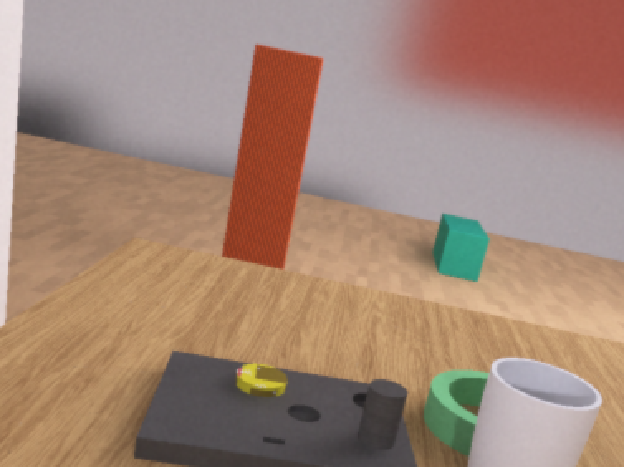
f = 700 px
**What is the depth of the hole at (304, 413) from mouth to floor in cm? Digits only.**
0.5

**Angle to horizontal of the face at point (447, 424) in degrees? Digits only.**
90

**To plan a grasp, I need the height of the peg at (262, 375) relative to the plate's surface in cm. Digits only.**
0.7

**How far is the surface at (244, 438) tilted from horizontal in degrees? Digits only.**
0

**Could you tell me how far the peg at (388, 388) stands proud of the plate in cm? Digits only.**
3.6

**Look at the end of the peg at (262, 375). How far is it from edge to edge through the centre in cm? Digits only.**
3.4

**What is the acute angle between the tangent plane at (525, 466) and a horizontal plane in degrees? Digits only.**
86

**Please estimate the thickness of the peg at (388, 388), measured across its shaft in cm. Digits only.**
2.4

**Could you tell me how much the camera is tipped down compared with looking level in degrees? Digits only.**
13

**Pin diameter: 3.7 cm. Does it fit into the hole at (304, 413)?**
No.

